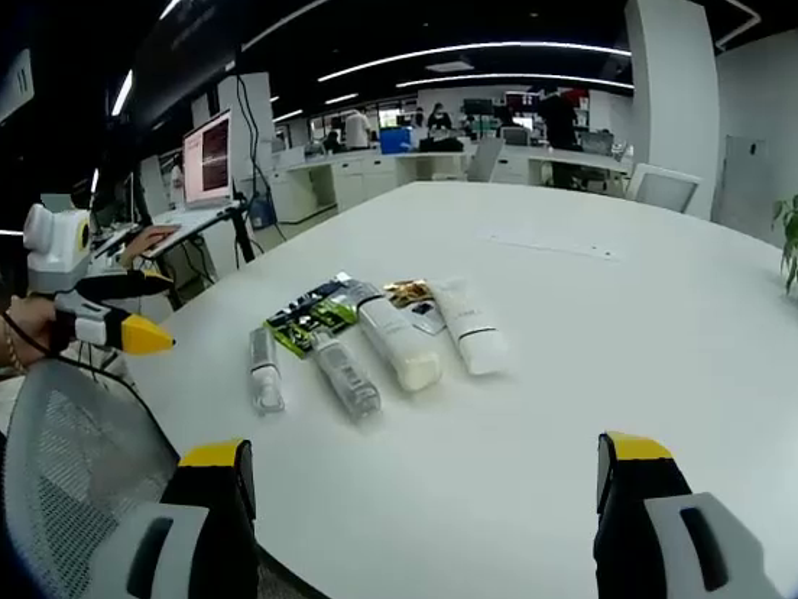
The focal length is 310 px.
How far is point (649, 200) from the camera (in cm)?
93.5
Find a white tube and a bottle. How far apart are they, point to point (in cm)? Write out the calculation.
White tube: at (480, 343), depth ≈ 28.6 cm
Bottle: at (265, 375), depth ≈ 27.0 cm
Difference in the image plane ≈ 21.4 cm
Depth difference = 28.6 − 27.0 = 1.6 cm
Total distance = √(difference in the image plane² + depth difference²) = √(21.4² + 1.6²) = 21.5 cm
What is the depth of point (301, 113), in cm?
487.9
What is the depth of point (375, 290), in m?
0.407
